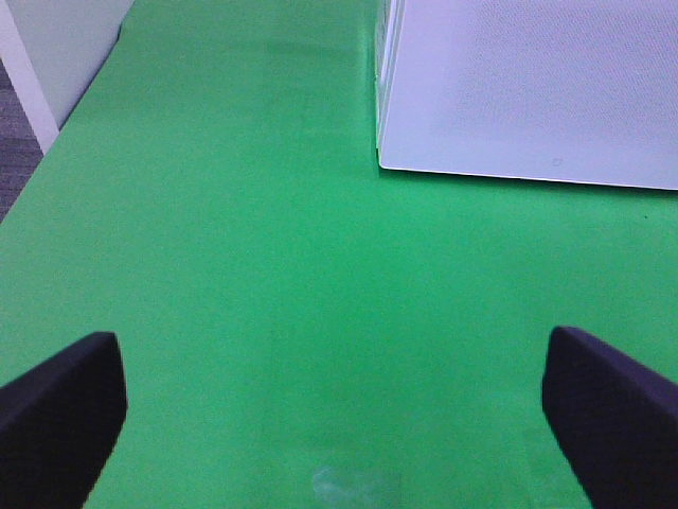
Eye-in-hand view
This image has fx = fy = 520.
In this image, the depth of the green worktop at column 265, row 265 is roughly forty-six centimetres.
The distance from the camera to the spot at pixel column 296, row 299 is forty-four centimetres.
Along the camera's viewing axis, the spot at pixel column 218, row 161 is fifty-five centimetres out.
